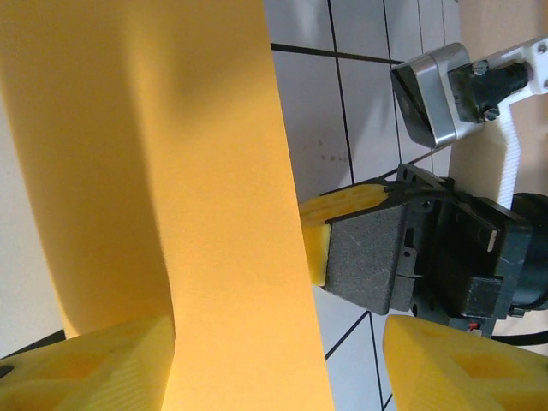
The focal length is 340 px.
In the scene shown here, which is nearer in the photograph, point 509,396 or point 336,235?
point 509,396

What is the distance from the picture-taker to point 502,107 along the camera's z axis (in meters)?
0.138

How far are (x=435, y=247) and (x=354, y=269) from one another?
38mm

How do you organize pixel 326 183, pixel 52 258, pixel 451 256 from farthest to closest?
pixel 326 183
pixel 451 256
pixel 52 258

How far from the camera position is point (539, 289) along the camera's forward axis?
153 millimetres

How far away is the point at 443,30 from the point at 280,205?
0.476 metres

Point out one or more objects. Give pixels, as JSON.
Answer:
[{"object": "paper", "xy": [170, 172]}]

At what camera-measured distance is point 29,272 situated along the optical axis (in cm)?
10.4

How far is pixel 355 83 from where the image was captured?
26.2cm

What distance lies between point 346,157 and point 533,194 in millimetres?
115

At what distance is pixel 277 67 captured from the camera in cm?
19.2

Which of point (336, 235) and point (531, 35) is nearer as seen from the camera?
point (336, 235)

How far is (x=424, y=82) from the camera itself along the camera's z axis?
14.3 cm

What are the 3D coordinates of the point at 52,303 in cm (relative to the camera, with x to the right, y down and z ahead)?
(-7.1, 3.1, 10.9)

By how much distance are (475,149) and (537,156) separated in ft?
1.667

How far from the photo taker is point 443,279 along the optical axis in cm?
15.1

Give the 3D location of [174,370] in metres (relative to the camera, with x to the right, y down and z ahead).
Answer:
(-0.030, 0.049, 0.102)

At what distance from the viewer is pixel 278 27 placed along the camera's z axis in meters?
0.193
